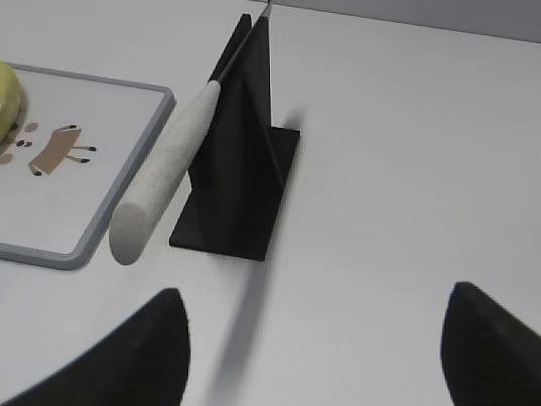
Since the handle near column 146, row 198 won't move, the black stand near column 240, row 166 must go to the left in the image to meet it.
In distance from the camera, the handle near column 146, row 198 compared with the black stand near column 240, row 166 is closer.
